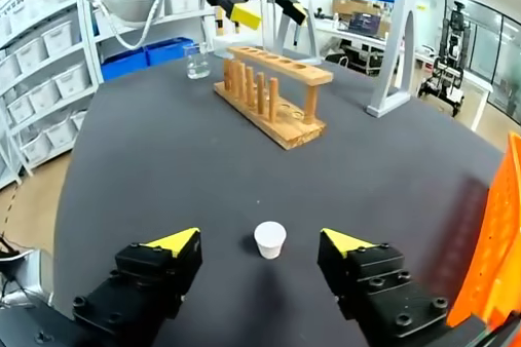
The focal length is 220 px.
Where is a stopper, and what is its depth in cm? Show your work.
Pixel: (270, 239)
Edge pixels: (254, 240), (285, 240)
Span in the image = 285 − 254 = 31 px
Real span ≈ 2.1 cm
Depth = focal length × real span / span in the image = 220 × 2.1 / 31 = 14.9 cm
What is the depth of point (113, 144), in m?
0.286
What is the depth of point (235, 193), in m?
0.209
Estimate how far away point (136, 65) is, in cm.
146.3
